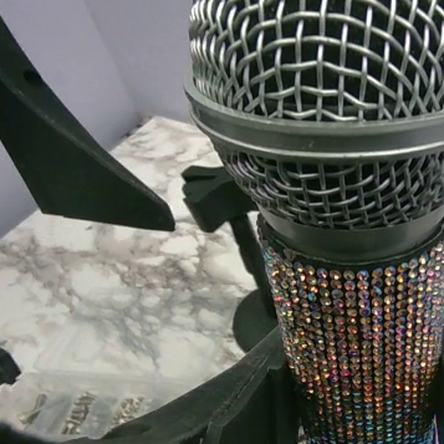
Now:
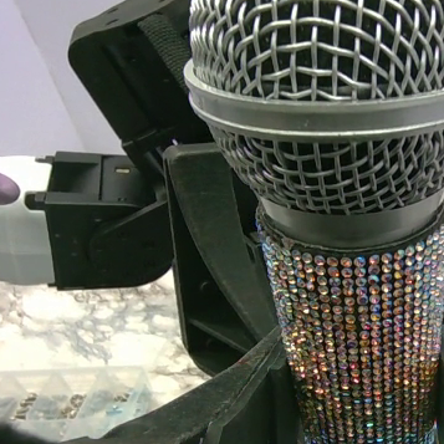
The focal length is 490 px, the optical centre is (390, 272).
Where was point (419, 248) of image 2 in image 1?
moved
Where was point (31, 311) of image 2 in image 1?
[80, 290]
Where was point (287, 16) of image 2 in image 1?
moved
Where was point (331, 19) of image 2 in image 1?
moved
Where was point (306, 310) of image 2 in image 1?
moved
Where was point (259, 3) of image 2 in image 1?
moved
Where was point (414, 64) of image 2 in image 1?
moved
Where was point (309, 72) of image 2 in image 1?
moved
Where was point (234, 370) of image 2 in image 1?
on the gripper
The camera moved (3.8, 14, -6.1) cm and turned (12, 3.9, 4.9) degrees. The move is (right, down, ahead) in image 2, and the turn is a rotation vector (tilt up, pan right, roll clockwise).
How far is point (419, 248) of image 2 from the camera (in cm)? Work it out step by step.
Same point in image 1: it moved, so can't triangulate
Depth ~ 8.7 cm
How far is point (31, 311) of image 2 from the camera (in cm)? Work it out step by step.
Same point in image 1: (80, 290)
Lens distortion: too large to triangulate
Depth ~ 66.3 cm
